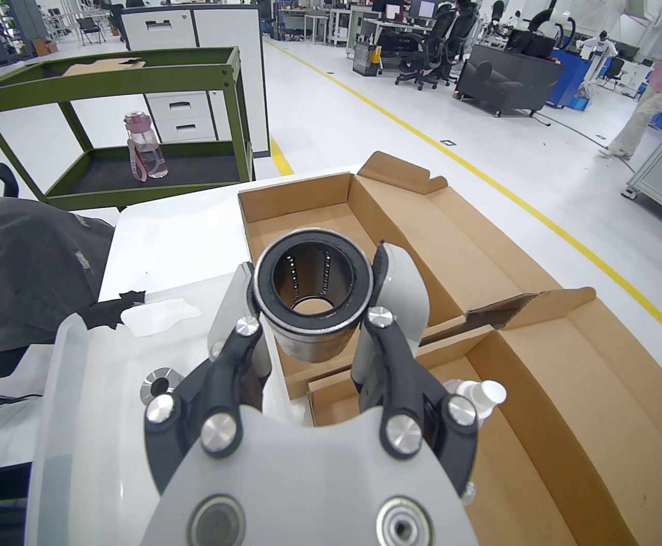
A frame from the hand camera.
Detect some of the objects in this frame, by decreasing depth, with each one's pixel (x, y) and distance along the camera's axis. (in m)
- black office chair: [87, 26], 4.238 m
- blue bin: [576, 103], 3.446 m
- black office chair: [452, 54], 3.232 m
- black office chair: [427, 56], 3.195 m
- white filing cabinet: [179, 117], 1.586 m
- green metal cart: [101, 177], 0.886 m
- pink water bottle: [147, 159], 0.863 m
- brown cardboard box: [112, 64], 0.683 m
- brown cardboard box: [473, 274], 0.352 m
- metal ring: [164, 380], 0.244 m
- translucent plastic bin: [91, 482], 0.219 m
- white plastic bottle: [485, 395], 0.153 m

